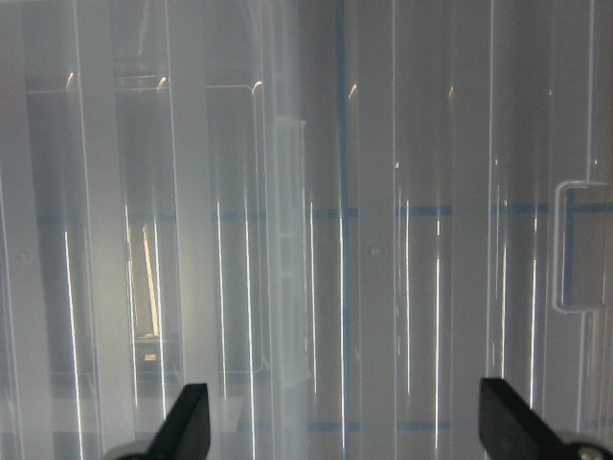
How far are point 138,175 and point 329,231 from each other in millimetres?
212

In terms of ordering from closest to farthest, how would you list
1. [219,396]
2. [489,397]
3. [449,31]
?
1. [489,397]
2. [449,31]
3. [219,396]

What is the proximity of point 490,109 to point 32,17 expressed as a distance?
48.5cm

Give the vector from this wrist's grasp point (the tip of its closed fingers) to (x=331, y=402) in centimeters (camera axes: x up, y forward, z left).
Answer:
(-13.4, 33.7, -1.4)

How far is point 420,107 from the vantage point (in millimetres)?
466

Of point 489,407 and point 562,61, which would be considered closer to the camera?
point 489,407

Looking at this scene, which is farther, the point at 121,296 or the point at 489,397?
the point at 121,296

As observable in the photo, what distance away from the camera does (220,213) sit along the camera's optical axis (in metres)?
0.476

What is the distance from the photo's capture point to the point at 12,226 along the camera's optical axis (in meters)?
0.477

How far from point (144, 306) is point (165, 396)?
104mm

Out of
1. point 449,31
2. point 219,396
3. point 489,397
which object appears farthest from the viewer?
point 219,396

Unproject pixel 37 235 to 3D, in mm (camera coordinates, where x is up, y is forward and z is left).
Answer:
(-6, 478, 291)

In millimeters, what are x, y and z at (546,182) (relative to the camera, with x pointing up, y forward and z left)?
(50, 471, -252)

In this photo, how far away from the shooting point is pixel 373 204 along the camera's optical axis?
0.477m

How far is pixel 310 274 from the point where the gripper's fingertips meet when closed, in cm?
32.4

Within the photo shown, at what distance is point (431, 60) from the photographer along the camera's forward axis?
1.514 feet

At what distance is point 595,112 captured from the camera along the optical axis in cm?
46.3

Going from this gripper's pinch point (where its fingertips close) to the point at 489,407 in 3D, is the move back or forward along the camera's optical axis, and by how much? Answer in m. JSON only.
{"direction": "back", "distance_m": 0.023}

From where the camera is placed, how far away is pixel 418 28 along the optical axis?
458 millimetres

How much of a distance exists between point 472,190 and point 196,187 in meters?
0.293

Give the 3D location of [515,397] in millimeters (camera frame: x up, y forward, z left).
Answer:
(-49, 130, -61)

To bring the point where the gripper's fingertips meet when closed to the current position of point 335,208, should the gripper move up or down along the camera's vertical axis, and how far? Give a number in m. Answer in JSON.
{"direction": "up", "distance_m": 0.081}

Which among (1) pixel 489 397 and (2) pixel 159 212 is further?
(2) pixel 159 212

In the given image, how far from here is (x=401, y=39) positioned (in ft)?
1.508

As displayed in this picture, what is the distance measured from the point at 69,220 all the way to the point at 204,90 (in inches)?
7.92

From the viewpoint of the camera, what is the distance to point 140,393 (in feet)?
1.623

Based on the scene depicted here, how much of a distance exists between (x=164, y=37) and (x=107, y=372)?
36.4cm
